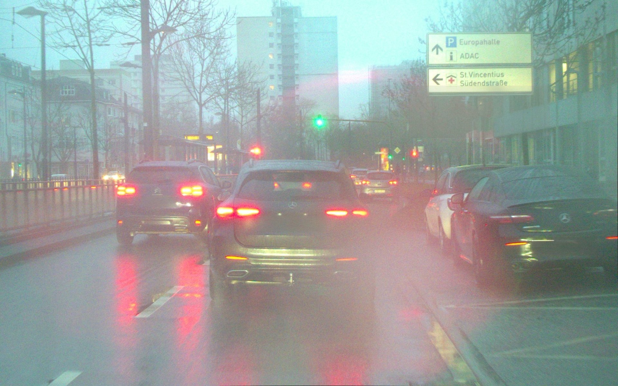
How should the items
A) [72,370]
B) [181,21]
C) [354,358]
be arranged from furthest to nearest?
1. [181,21]
2. [354,358]
3. [72,370]

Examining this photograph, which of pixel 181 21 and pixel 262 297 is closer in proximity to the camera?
pixel 262 297

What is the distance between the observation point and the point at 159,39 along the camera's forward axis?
36.7 m

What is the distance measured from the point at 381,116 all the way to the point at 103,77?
26.1ft

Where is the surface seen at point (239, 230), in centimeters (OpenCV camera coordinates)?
(-69, 42, 1144)

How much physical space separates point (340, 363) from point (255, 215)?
1736mm

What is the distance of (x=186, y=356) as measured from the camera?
11.1 metres

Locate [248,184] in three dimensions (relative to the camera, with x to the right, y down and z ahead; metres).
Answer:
(-0.61, -0.05, 11.51)

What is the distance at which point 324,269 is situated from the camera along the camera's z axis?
11316 mm

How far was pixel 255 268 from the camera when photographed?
11313mm

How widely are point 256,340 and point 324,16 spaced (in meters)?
18.1

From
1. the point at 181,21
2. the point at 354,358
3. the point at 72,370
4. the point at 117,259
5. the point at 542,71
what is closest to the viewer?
the point at 72,370

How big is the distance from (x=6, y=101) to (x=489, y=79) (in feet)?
111

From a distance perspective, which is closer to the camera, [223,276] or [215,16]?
[223,276]

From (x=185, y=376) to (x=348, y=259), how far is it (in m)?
2.03

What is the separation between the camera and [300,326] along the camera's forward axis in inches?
444

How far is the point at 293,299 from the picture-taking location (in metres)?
11.3

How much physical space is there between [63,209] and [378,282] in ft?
42.9

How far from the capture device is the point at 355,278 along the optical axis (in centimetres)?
1134

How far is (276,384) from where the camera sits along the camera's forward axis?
1127cm

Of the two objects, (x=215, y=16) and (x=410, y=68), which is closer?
(x=410, y=68)

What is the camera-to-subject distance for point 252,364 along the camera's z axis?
11.2m

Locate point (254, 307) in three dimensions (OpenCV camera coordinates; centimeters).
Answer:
(-54, 120, 1131)
